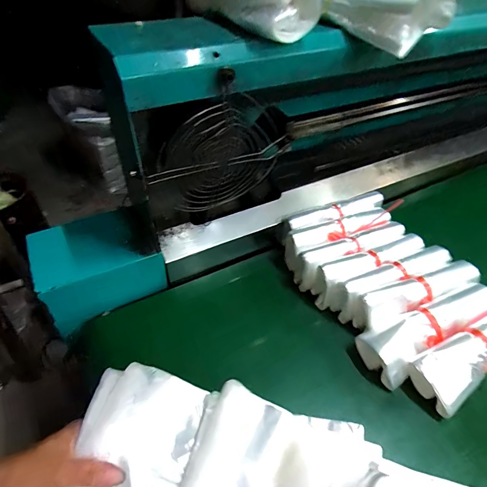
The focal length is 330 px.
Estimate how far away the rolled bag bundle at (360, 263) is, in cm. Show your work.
Edges: (310, 285), (419, 236)
Actual size: about 19.5 cm
Size in the image = sqrt((419 - 310)^2 + (285 - 236)^2) = 120 px
Distance from the camera = focal length * actual size / size in the image = 330 * 19.5 / 120 = 53.6 cm
